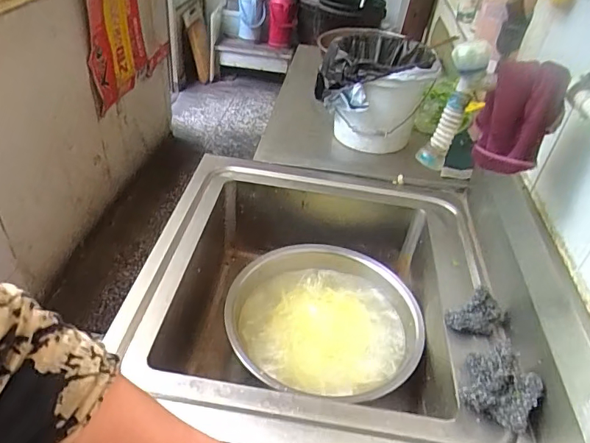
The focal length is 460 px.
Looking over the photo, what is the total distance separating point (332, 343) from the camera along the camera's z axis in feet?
2.783

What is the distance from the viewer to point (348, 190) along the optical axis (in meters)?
0.968

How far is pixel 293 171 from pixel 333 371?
421 mm

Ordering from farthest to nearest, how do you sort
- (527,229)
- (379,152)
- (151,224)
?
(151,224), (379,152), (527,229)

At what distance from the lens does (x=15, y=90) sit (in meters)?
1.401

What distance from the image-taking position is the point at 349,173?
99.7 cm

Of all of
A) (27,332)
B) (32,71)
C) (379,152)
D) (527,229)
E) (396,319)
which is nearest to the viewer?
(27,332)

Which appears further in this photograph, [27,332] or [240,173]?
[240,173]

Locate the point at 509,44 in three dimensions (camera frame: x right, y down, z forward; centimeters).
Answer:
(50.4, -41.6, 108.3)

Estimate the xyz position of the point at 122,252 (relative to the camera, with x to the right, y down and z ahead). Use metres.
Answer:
(-0.657, 0.119, 1.753)

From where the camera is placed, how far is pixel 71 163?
1.580 metres

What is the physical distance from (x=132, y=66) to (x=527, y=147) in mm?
1746

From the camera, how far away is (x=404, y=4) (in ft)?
7.217

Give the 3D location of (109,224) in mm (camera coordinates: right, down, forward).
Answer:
(-736, 10, 1826)

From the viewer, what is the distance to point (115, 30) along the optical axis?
1.741 m

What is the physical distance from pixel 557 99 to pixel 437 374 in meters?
0.439

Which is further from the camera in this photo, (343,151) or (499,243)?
(343,151)

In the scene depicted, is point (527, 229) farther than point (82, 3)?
No

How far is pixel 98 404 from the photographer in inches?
12.78

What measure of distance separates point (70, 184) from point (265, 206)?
0.936 metres

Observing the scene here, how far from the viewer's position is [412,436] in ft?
1.839

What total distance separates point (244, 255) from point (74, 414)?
2.387 feet

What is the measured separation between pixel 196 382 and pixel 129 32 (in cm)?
166.1
